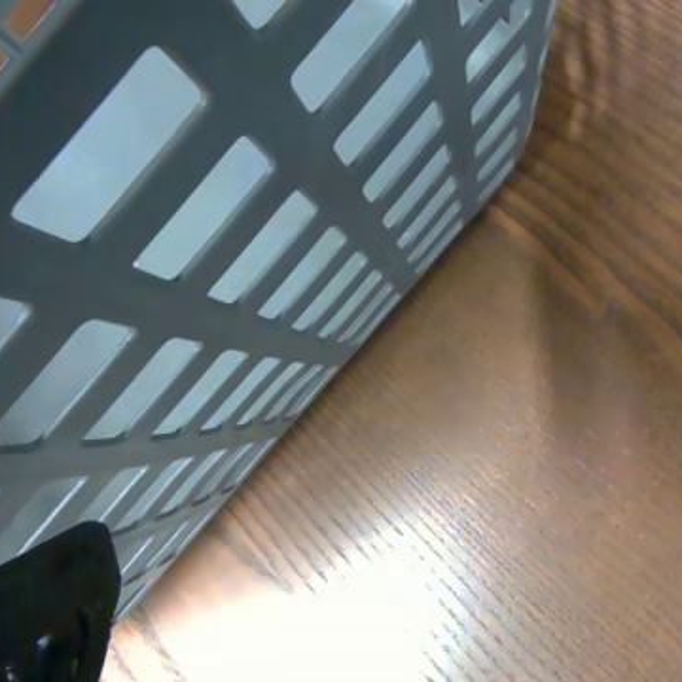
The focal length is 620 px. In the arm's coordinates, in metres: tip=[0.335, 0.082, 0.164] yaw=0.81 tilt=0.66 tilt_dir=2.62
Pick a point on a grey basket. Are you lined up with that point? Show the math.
Grey basket: pixel (27, 442)
Going straight down, the gripper lands at: (476, 494)
Offset right in the picture ≈ -0.062 m
Offset up in the picture ≈ 0.017 m
Picture right, in the arm's axes = (cos(yaw), sin(yaw)) = (cos(0.81), sin(0.81)) = (0.689, 0.724)
Picture up, in the arm's axes = (-sin(yaw), cos(yaw)) = (-0.724, 0.689)
Move = offset right × picture right + offset up × picture up = -0.062 × (0.689, 0.724) + 0.017 × (-0.724, 0.689) = (-0.055, -0.033) m
Target = tip + move = (0.335, 0.082) + (-0.055, -0.033) = (0.280, 0.049) m
Distance to move = √((-0.055)² + (-0.033)²) = 0.064 m
Lined up (within 0.02 m)? 0.064 ≥ 0.02, so no
